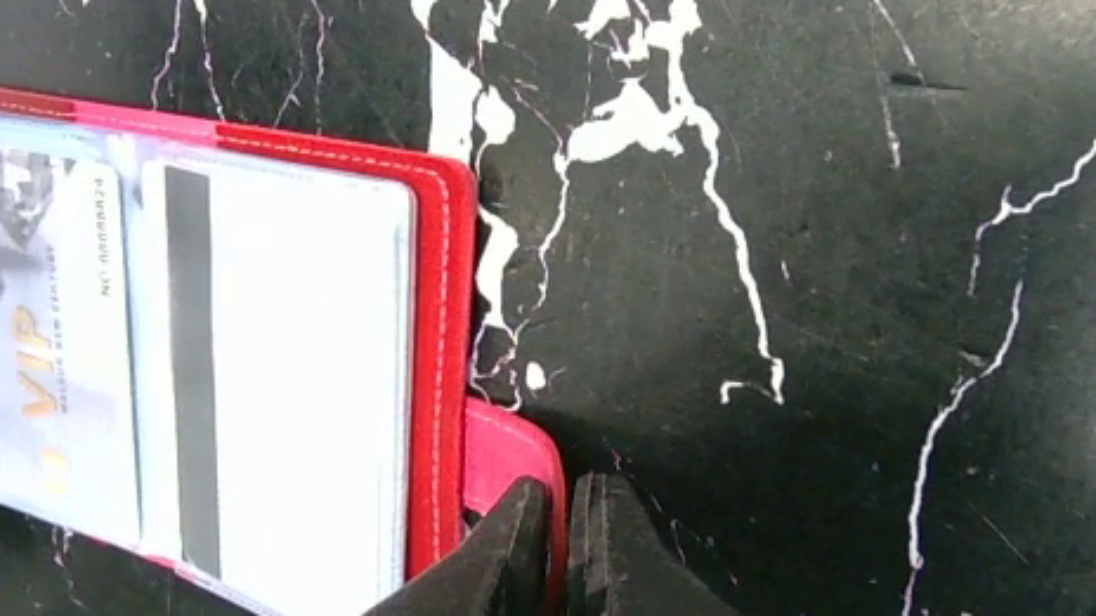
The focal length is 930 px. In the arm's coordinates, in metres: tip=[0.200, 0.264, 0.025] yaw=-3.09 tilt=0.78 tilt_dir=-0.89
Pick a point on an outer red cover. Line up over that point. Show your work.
Outer red cover: at (440, 185)
Going straight down, the gripper lands at: (597, 472)
Offset right in the image ≈ -0.027 m
Offset up in the image ≈ 0.047 m
Image right, in the arm's axes = (cos(yaw), sin(yaw)) = (cos(-3.09), sin(-3.09)) = (-0.999, -0.052)
Image up, in the arm's axes = (-sin(yaw), cos(yaw)) = (0.052, -0.999)
Move = offset right × image right + offset up × image up = -0.027 × (-0.999, -0.052) + 0.047 × (0.052, -0.999) = (0.029, -0.046) m
New position = tip + move = (0.200, 0.264) + (0.029, -0.046) = (0.229, 0.218) m
Length of the move = √(0.029² + (-0.046)²) = 0.054 m
Already lined up (within 0.02 m)? 0.054 ≥ 0.02, so no
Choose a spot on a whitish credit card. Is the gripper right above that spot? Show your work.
Whitish credit card: at (36, 367)
Going straight down, the gripper lands at: (597, 472)
Offset right in the image ≈ -0.132 m
Offset up in the image ≈ 0.005 m
Image right, in the arm's axes = (cos(yaw), sin(yaw)) = (cos(-3.09), sin(-3.09)) = (-0.999, -0.052)
Image up, in the arm's axes = (-sin(yaw), cos(yaw)) = (0.052, -0.999)
Move = offset right × image right + offset up × image up = -0.132 × (-0.999, -0.052) + 0.005 × (0.052, -0.999) = (0.132, 0.002) m
New position = tip + move = (0.200, 0.264) + (0.132, 0.002) = (0.332, 0.266) m
Length of the move = √(0.132² + 0.002²) = 0.132 m
Lined up (within 0.02 m)? 0.132 ≥ 0.02, so no
